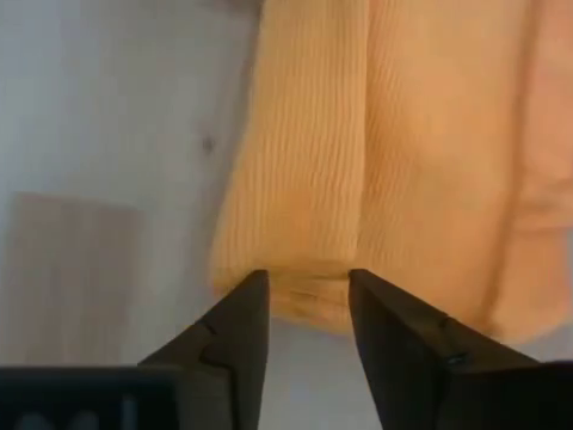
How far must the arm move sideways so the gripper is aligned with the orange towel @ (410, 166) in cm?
Just about 3.8 cm right.

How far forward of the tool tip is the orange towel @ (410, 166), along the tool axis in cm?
Roughly 3.9 cm.

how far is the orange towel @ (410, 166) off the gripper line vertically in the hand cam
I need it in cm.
Shift 2.4 cm up to line up.

